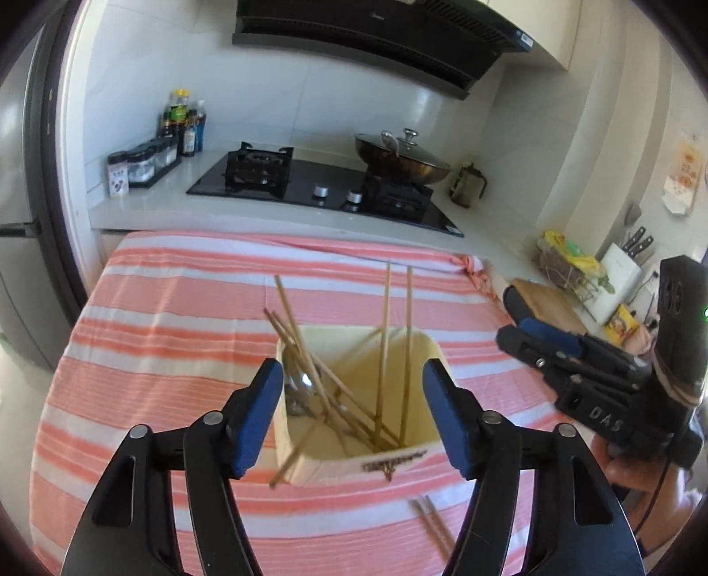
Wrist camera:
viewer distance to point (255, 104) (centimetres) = 79
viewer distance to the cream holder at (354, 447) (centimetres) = 28
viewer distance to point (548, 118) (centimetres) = 61
